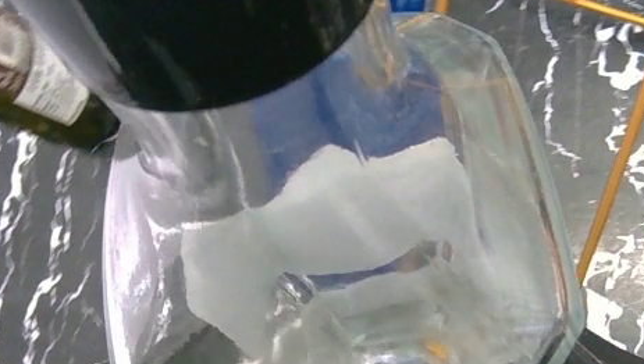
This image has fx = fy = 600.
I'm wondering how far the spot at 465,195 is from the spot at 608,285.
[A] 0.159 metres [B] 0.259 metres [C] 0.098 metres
[B] 0.259 metres
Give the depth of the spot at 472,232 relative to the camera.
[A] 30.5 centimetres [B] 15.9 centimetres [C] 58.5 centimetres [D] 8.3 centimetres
[D] 8.3 centimetres
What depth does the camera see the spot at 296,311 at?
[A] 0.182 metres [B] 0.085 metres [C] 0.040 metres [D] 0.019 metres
[B] 0.085 metres
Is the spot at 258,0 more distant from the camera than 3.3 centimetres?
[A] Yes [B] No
[A] Yes
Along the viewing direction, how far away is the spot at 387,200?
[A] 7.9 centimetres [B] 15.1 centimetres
[A] 7.9 centimetres
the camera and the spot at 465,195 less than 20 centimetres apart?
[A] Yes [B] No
[A] Yes
